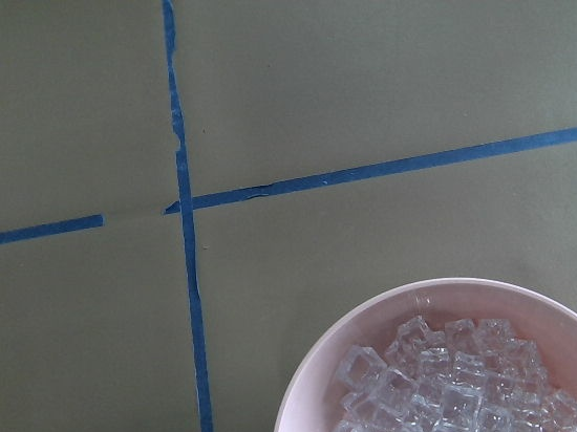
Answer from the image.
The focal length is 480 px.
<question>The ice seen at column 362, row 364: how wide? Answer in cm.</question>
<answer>Best guess: 2.5 cm.</answer>
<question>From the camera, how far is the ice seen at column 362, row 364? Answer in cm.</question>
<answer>31.6 cm or so.</answer>
